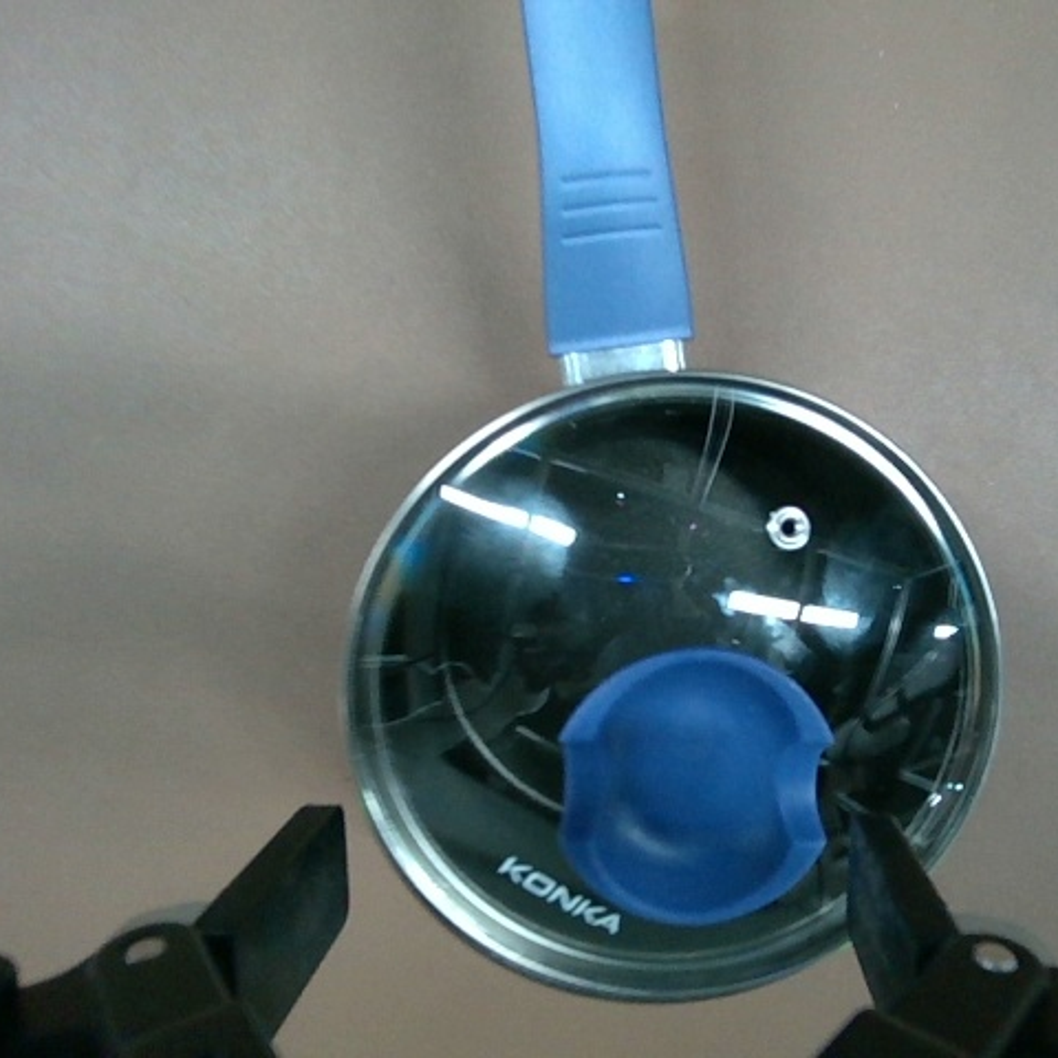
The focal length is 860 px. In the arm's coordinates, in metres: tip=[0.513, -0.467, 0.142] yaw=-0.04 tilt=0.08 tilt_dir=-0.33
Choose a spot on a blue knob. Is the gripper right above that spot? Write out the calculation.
Blue knob: at (697, 783)
Where the gripper would land: (598, 837)
Gap right in the picture ≈ 0.021 m
Gap up in the picture ≈ 0.009 m
Picture right, in the arm's axes = (cos(yaw), sin(yaw)) = (cos(-0.04), sin(-0.04)) = (0.999, -0.040)
Picture up, in the arm's axes = (-sin(yaw), cos(yaw)) = (0.040, 0.999)
Move = gap right · picture right + gap up · picture up = 0.021 · (0.999, -0.040) + 0.009 · (0.040, 0.999) = (0.021, 0.008) m
New position = tip + move = (0.513, -0.467) + (0.021, 0.008) = (0.534, -0.459) m
Length of the move = √(0.021² + 0.008²) = 0.022 m
Lined up (within 0.02 m)? 0.022 ≥ 0.02, so no
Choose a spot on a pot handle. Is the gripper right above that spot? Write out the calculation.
Pot handle: at (602, 177)
Where the gripper would land: (598, 837)
Gap right in the picture ≈ 0.005 m
Gap up in the picture ≈ 0.141 m
Picture right, in the arm's axes = (cos(yaw), sin(yaw)) = (cos(-0.04), sin(-0.04)) = (0.999, -0.040)
Picture up, in the arm's axes = (-sin(yaw), cos(yaw)) = (0.040, 0.999)
Move = gap right · picture right + gap up · picture up = 0.005 · (0.999, -0.040) + 0.141 · (0.040, 0.999) = (0.011, 0.141) m
New position = tip + move = (0.513, -0.467) + (0.011, 0.141) = (0.524, -0.326) m
Length of the move = √(0.011² + 0.141²) = 0.141 m
Lined up (within 0.02 m)? 0.141 ≥ 0.02, so no
